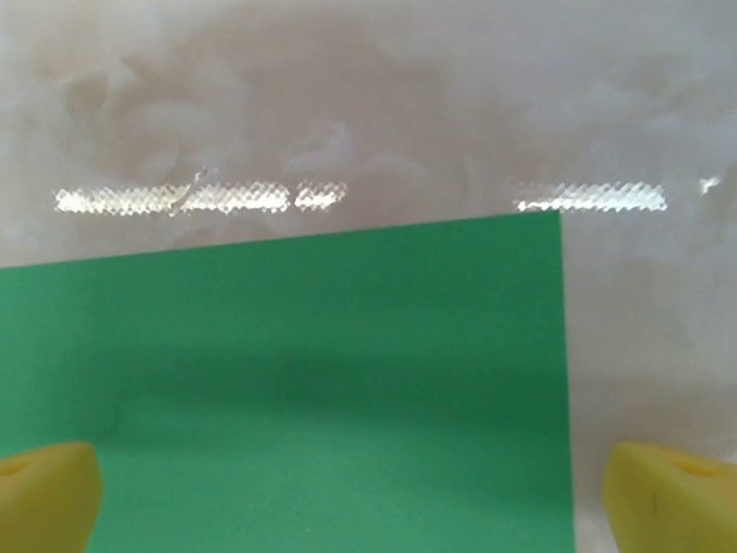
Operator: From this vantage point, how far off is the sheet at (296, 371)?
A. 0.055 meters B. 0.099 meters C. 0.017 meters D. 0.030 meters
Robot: B
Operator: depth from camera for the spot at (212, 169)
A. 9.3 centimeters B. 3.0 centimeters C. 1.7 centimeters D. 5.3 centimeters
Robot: A
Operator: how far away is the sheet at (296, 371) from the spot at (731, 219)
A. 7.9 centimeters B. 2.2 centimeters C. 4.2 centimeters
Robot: A
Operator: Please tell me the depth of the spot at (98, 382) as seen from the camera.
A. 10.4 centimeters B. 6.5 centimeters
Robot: A
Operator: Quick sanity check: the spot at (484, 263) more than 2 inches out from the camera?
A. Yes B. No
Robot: A
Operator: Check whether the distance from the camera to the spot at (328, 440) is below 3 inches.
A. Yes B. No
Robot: B
